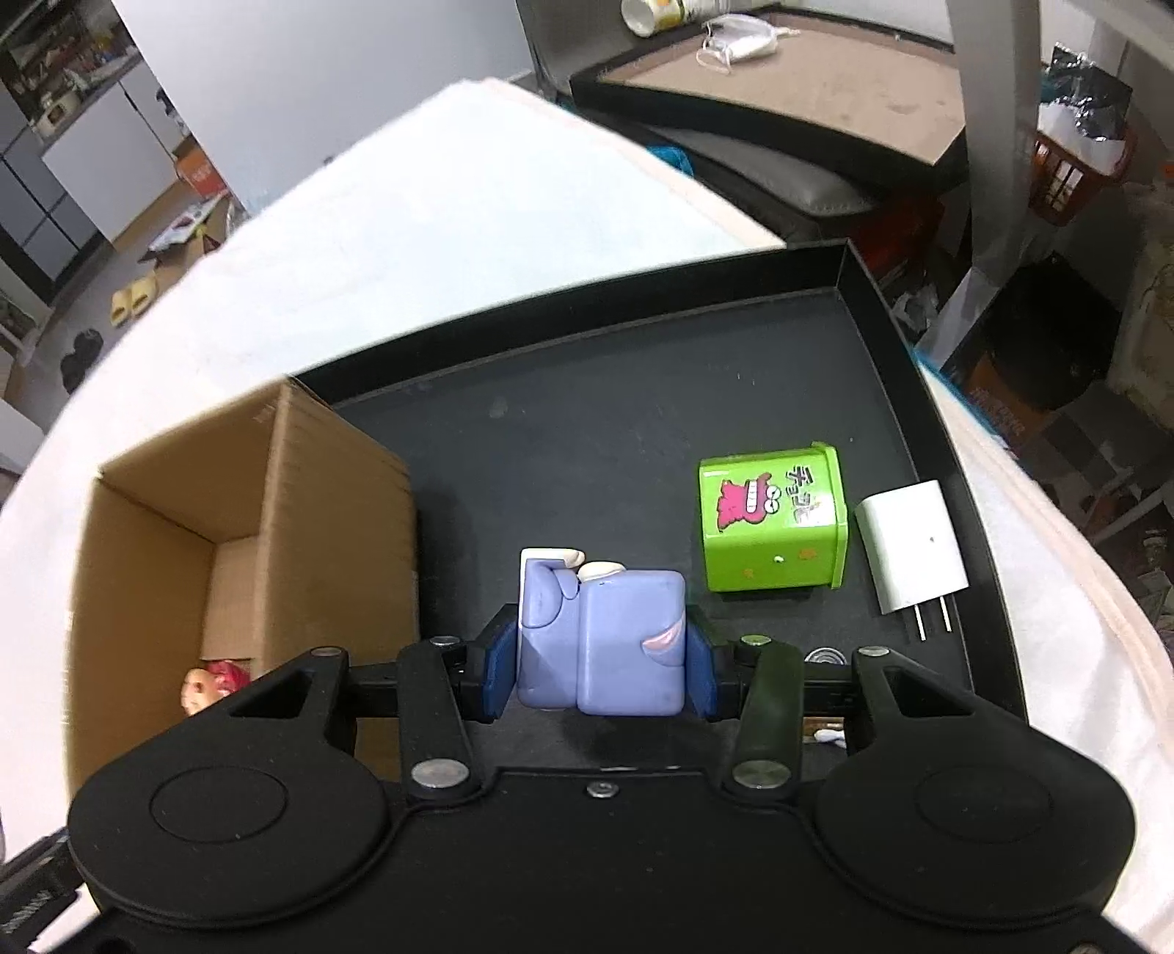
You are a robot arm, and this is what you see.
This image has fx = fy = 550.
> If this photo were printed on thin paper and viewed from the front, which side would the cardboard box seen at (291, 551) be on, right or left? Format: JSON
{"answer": "left"}
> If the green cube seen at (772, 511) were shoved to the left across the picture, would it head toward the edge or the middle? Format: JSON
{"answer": "the middle"}
